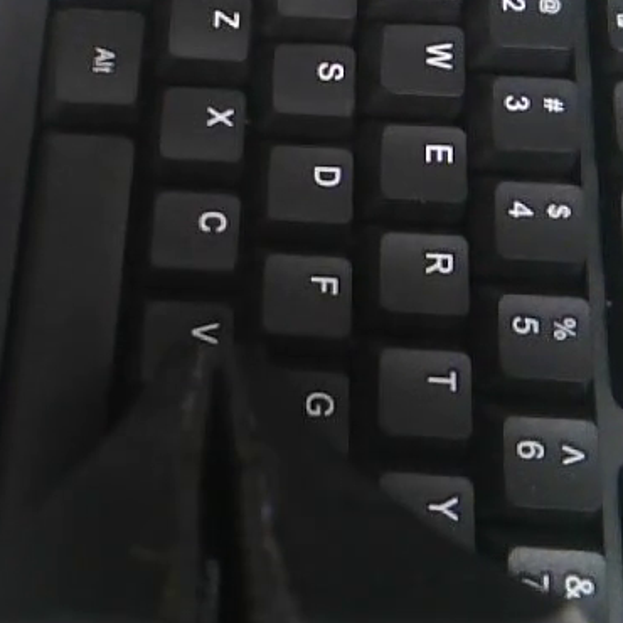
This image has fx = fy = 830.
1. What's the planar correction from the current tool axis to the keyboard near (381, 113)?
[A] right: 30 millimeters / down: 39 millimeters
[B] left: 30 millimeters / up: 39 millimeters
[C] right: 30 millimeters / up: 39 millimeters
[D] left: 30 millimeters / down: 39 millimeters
[C]
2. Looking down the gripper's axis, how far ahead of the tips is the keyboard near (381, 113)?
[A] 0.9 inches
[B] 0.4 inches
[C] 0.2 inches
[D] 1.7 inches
[D]
